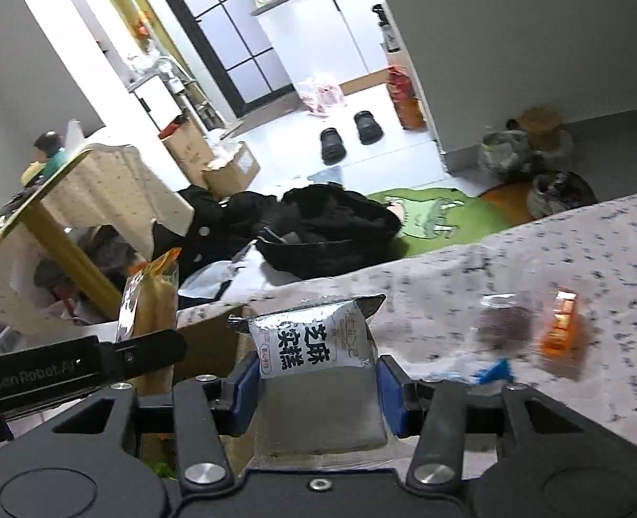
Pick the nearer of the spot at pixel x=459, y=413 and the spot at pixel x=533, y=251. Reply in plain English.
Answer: In the depth comparison of the spot at pixel x=459, y=413 and the spot at pixel x=533, y=251, the closer one is the spot at pixel x=459, y=413.
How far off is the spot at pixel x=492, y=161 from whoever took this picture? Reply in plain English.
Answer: The depth at the spot at pixel x=492, y=161 is 1036 mm.
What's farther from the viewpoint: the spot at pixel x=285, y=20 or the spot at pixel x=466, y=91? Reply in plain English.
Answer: When the spot at pixel x=285, y=20 and the spot at pixel x=466, y=91 are compared by camera distance, the farther is the spot at pixel x=285, y=20.
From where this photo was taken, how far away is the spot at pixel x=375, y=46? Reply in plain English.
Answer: Measured from the camera, the spot at pixel x=375, y=46 is 2059 mm away.
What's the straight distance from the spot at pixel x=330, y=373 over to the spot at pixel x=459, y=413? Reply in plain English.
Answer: The Euclidean distance from the spot at pixel x=330, y=373 to the spot at pixel x=459, y=413 measures 51 mm.
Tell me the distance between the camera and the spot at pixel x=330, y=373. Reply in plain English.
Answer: The depth at the spot at pixel x=330, y=373 is 119 mm.
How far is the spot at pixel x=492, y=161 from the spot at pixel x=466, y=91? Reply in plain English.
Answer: Straight-line distance, the spot at pixel x=492, y=161 to the spot at pixel x=466, y=91: 242 mm.
